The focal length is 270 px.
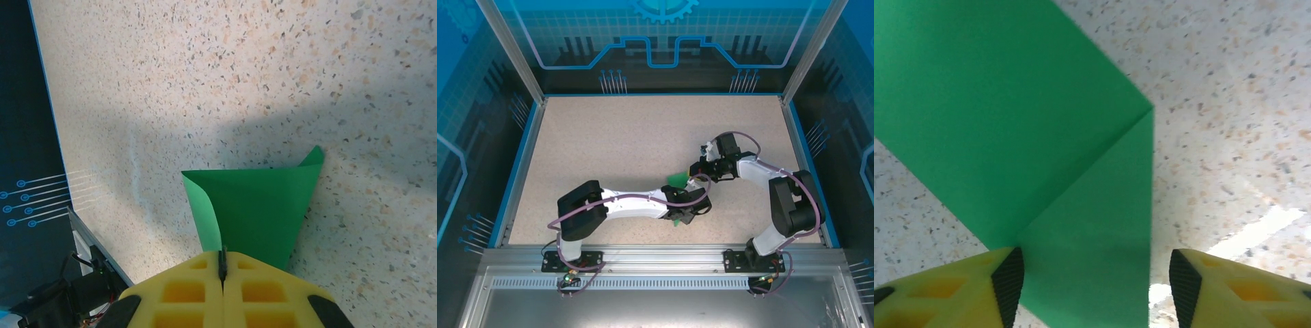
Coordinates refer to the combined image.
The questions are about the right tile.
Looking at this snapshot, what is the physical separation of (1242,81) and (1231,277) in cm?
9.0

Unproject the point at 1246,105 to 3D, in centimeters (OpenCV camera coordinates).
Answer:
(7.0, -2.6, 12.0)

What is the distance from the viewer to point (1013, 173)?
0.417 ft

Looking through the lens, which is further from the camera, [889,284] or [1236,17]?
[1236,17]

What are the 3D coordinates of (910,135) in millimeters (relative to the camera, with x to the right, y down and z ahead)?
(-95, -15, 138)

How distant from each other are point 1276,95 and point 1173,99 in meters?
0.045

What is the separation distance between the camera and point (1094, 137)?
116 millimetres

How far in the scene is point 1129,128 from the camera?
120mm

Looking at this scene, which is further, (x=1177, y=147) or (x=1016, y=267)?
(x=1177, y=147)

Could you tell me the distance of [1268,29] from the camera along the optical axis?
118 mm

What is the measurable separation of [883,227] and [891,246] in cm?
1.2

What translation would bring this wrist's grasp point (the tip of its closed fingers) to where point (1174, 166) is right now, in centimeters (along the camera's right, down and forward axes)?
(3.7, -3.3, 3.1)

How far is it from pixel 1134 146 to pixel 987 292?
82 mm

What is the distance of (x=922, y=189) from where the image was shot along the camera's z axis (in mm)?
142

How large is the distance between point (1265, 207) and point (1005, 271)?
11.3cm

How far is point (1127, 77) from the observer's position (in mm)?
126

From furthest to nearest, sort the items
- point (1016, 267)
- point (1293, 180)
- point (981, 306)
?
point (1293, 180)
point (1016, 267)
point (981, 306)

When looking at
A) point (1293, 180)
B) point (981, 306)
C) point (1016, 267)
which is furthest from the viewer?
point (1293, 180)

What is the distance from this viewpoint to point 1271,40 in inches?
4.63

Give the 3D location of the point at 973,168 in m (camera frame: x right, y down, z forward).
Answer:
(-0.059, 0.002, 0.132)

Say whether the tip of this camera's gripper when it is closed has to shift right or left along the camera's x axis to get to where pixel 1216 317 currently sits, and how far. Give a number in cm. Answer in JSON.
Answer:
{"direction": "right", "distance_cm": 2.7}

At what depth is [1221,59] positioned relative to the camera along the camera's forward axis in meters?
0.121

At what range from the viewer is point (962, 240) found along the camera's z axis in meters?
0.139

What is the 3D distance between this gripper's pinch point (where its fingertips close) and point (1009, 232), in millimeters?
61

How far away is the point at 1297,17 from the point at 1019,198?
15.1cm

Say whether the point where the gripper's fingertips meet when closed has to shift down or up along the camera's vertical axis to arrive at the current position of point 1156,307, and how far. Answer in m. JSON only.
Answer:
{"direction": "down", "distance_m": 0.034}
